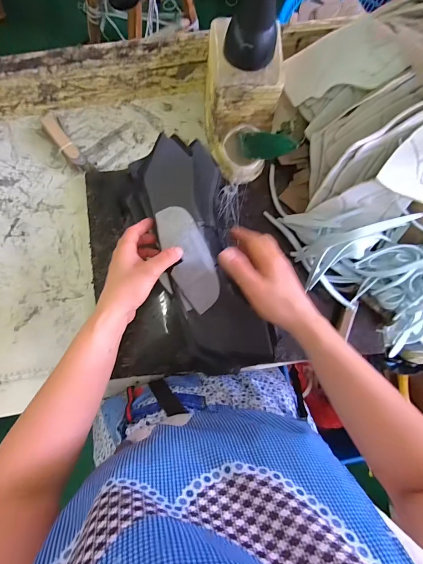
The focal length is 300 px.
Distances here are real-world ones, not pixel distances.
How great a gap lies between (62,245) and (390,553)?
0.548m

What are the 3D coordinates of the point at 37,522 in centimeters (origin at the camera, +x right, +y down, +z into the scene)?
(-15.3, 21.1, 25.6)

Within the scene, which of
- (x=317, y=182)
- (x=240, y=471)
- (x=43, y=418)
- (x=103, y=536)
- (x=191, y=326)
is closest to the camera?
(x=103, y=536)

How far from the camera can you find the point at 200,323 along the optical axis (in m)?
0.428

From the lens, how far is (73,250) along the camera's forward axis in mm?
519

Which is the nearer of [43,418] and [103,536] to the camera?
[103,536]

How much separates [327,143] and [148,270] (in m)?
0.342

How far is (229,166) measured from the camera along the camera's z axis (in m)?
0.489

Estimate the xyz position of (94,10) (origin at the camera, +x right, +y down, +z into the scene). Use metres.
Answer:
(-0.452, -1.046, 1.135)

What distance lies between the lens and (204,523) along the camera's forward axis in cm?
19.0

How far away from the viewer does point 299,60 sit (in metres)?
0.457

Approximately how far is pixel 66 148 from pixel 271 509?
1.795 ft

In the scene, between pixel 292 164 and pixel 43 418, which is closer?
pixel 43 418

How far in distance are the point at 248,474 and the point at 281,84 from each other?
1.531 feet

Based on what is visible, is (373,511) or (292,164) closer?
(373,511)

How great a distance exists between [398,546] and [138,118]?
0.620 m

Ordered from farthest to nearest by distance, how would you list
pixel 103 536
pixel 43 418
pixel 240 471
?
1. pixel 43 418
2. pixel 240 471
3. pixel 103 536

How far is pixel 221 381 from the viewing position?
461mm

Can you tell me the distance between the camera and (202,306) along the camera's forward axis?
1.351ft

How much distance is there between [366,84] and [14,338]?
0.679 m

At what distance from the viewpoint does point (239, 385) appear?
45.6cm

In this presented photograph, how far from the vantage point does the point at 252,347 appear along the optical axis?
1.378ft

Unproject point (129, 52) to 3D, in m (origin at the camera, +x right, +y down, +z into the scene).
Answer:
(-0.129, -0.359, 0.465)
